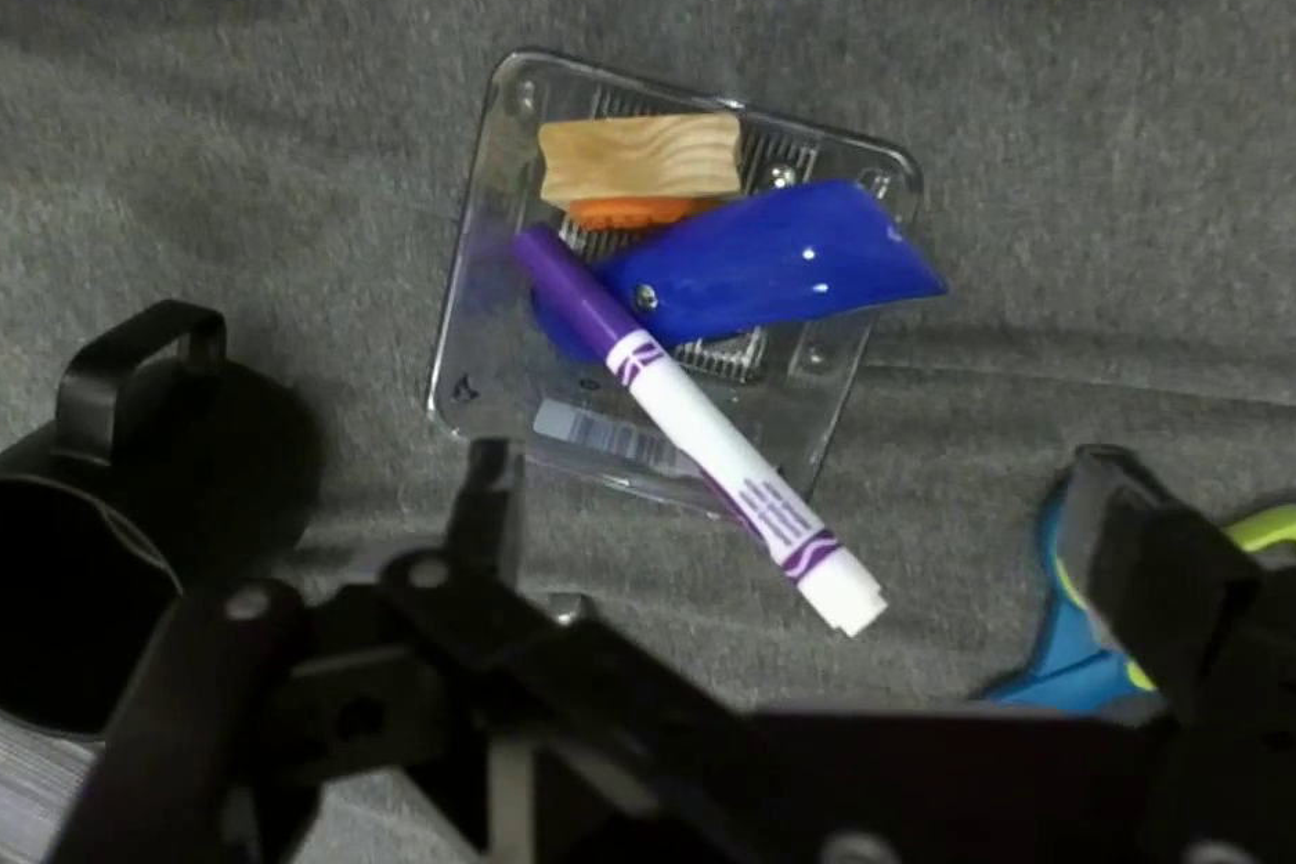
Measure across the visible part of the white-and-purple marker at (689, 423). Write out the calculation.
Physical size ≈ 13.7 cm
Opposite edges: (519, 235), (871, 623)
Size in pixels = sqrt((871 - 519)^2 + (623 - 235)^2) = 524 px
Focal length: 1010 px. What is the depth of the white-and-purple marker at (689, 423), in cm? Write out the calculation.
Distance = focal length * physical size / size in pixels = 1010 * 13.7 / 524 = 26.4 cm
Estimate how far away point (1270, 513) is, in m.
0.320
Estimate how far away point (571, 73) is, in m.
0.301
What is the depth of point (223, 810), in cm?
8.1
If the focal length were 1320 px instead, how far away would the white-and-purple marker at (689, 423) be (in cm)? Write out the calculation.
Distance = focal length * physical size / size in pixels = 1320 * 13.7 / 524 = 34.5 cm
